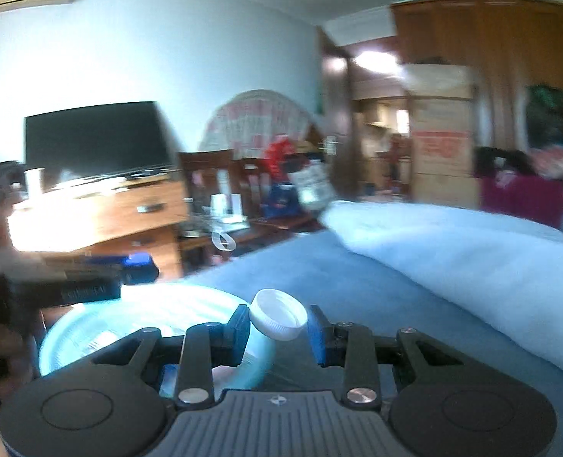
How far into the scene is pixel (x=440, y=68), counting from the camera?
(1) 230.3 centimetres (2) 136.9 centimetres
2
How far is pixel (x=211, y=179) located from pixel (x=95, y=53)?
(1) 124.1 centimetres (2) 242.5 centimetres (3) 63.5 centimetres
1
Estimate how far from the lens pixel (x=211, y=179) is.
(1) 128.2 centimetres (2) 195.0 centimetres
2
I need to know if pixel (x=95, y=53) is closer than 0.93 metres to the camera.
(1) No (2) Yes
1
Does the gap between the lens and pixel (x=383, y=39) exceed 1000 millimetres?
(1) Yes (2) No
1
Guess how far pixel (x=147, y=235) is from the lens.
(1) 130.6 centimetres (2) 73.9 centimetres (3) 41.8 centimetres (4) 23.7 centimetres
1
